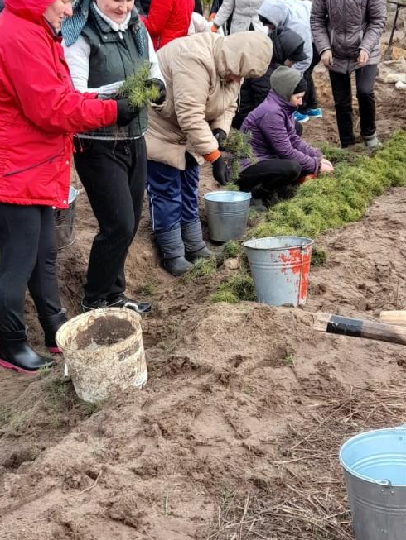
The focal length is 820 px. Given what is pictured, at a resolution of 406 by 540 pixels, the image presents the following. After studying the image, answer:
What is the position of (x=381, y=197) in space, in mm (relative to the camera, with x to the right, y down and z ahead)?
(1541, -630, 7096)

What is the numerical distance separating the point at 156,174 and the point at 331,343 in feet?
6.22

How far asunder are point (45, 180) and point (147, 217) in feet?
8.05

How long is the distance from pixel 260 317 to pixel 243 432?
94 cm

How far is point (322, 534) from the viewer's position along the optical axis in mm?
2943

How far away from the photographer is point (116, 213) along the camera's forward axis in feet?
14.8

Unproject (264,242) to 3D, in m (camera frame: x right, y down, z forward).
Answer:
(0.35, -0.15, 4.63)

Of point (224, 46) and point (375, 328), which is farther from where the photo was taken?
point (224, 46)

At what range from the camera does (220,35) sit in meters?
5.35

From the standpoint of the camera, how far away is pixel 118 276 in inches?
191

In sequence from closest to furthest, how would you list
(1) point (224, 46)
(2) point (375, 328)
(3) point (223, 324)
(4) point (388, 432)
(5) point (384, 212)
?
(2) point (375, 328)
(4) point (388, 432)
(3) point (223, 324)
(1) point (224, 46)
(5) point (384, 212)

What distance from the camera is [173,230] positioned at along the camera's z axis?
5.71 metres

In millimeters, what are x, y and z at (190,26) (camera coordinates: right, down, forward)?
(-111, -2086, 7003)

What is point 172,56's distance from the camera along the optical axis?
516 centimetres

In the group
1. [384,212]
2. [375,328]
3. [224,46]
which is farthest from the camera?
[384,212]

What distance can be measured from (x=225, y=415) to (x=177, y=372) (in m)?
0.49

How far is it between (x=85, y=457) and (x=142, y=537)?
564 mm

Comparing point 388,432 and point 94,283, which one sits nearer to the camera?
point 388,432

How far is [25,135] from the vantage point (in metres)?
4.01

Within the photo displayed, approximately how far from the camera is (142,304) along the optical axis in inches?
203

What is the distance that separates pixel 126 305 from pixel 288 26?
385cm

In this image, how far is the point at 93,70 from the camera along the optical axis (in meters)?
4.44

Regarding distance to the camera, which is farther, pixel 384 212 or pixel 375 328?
pixel 384 212
